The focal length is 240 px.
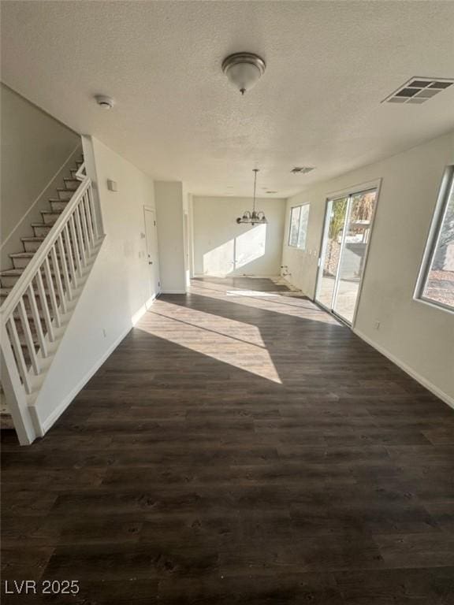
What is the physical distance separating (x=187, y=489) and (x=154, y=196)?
227 inches

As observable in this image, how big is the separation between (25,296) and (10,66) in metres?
2.11

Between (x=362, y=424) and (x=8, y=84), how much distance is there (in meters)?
3.95

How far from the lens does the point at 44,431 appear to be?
204 centimetres

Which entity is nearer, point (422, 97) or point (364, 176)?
point (422, 97)

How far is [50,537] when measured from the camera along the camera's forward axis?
1371 mm

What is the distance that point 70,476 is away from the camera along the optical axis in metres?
1.70

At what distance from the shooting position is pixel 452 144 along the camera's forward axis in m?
2.50

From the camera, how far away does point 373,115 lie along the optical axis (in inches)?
84.8

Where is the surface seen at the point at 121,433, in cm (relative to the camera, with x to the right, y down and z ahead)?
(-90, 112, 207)

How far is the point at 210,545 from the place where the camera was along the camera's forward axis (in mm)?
1345

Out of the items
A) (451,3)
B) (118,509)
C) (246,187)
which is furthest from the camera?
(246,187)

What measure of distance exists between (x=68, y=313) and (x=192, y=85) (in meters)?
2.30

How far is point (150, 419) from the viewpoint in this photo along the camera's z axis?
87.6 inches

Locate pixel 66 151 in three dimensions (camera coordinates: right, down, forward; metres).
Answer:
(-2.73, -2.57, 4.12)

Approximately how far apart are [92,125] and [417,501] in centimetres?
425

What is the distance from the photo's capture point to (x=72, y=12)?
117cm

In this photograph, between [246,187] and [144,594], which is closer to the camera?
[144,594]

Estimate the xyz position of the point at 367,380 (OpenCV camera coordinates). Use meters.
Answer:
(1.67, 0.92, 2.88)

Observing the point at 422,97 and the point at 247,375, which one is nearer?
the point at 422,97

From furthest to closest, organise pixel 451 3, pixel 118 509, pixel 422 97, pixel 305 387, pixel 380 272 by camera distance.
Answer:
pixel 380 272 → pixel 305 387 → pixel 422 97 → pixel 118 509 → pixel 451 3

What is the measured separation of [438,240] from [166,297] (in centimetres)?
518

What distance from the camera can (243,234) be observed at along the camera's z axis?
28.6 feet
